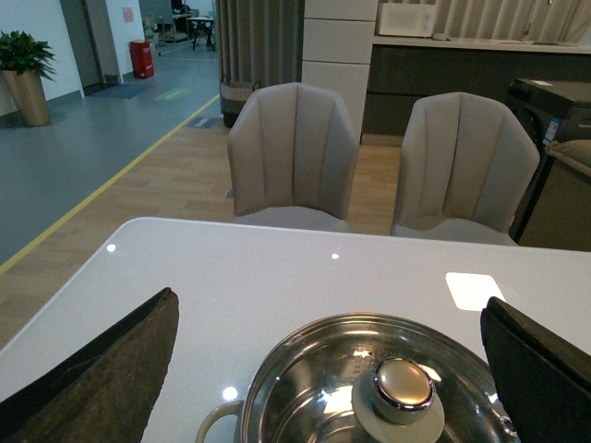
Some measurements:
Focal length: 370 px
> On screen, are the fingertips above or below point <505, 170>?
In the image, the fingertips are below point <505, 170>.
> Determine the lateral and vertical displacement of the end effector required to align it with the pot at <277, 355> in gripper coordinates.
You'd move 0.025 metres to the left and 0.211 metres down.
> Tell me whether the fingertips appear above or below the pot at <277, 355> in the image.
In the image, the fingertips are above the pot at <277, 355>.
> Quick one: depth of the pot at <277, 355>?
Roughly 0.349 metres from the viewpoint.
